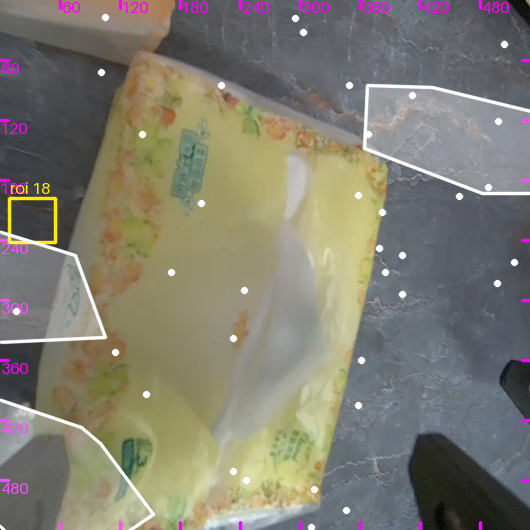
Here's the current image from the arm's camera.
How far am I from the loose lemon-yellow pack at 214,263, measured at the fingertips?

Approximately 4.6 cm

